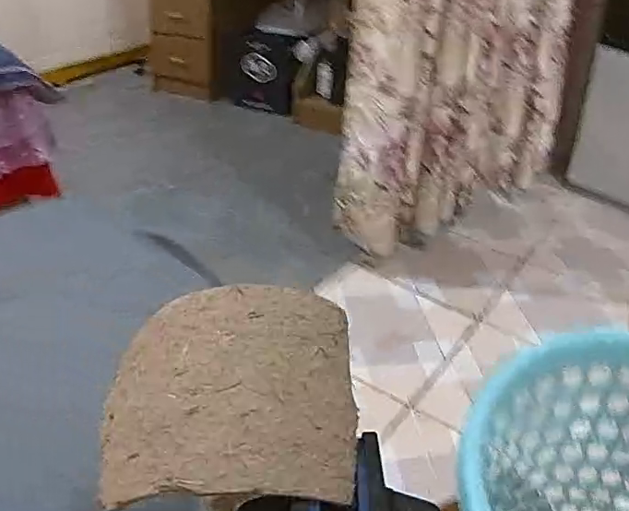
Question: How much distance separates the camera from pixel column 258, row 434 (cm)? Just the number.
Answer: 10.0

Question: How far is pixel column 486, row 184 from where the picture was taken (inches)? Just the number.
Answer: 59.1

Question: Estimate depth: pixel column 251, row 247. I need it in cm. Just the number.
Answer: 136.4

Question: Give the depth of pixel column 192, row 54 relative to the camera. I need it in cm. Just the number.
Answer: 225.8

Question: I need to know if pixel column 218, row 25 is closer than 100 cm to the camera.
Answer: No

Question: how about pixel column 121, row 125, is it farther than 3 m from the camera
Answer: No

